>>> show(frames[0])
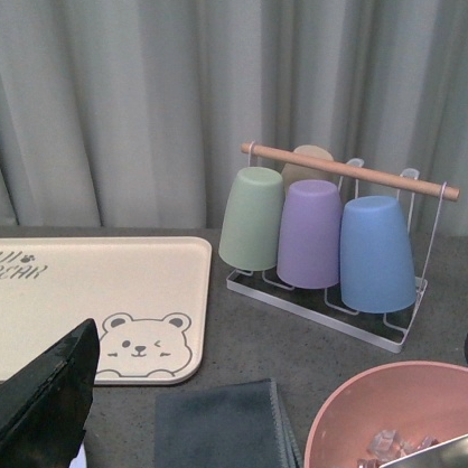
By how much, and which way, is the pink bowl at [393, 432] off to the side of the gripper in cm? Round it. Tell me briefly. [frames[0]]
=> Estimate: 12 cm right.
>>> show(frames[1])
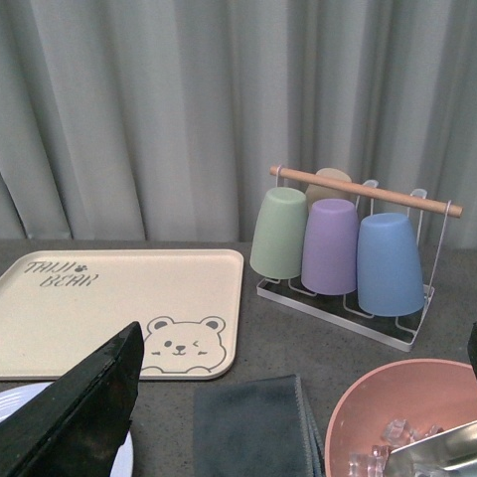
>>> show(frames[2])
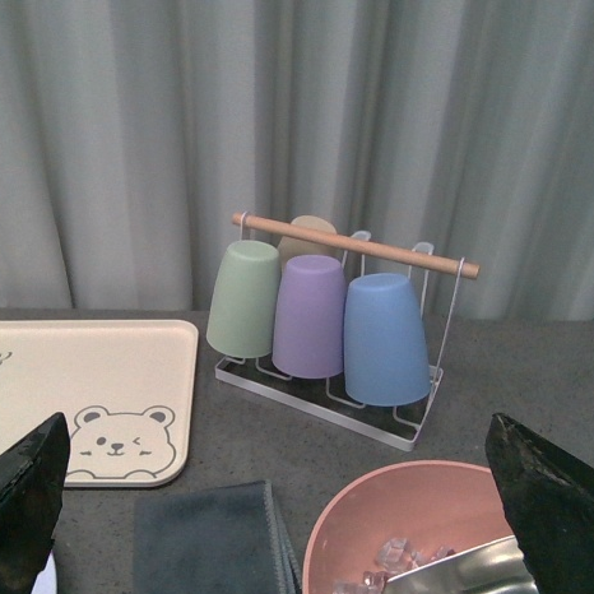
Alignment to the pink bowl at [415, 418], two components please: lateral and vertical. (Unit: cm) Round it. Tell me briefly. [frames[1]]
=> The move is 13 cm right and 25 cm down.
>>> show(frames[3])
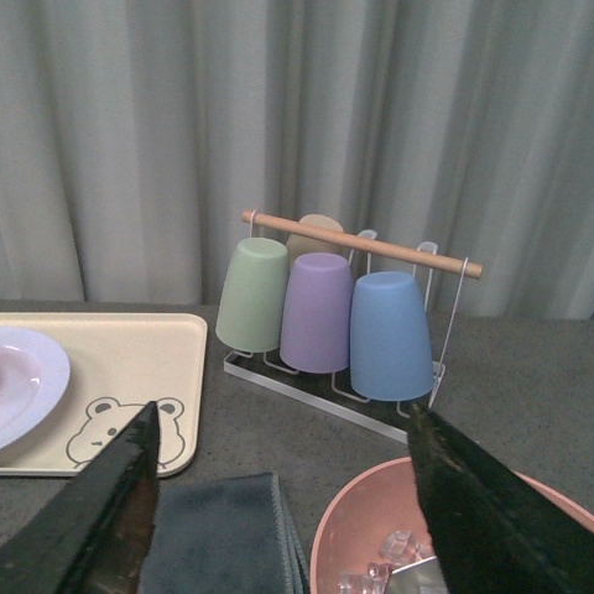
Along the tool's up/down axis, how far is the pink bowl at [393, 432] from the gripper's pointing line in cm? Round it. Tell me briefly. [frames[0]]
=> Around 25 cm down, I think.
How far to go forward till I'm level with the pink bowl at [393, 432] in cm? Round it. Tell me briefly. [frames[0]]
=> Something like 15 cm.
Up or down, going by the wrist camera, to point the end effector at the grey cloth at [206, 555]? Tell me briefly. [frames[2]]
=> Down, in the image.
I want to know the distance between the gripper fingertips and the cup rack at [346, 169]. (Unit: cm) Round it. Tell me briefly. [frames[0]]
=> I'd put it at 42 cm.
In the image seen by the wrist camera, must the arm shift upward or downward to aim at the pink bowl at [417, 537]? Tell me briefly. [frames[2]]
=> Direction: down.
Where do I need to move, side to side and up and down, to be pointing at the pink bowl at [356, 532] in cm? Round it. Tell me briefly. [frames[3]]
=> I'd say 8 cm right and 24 cm down.
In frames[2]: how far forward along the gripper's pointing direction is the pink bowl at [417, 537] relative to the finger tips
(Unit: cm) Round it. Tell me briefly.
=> 16 cm.
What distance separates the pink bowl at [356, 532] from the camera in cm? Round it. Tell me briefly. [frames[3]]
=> Maybe 34 cm.
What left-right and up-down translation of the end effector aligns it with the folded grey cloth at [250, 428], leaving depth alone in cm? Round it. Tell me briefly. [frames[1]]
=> Translate 2 cm left and 29 cm down.
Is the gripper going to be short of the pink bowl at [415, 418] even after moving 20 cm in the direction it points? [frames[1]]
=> no
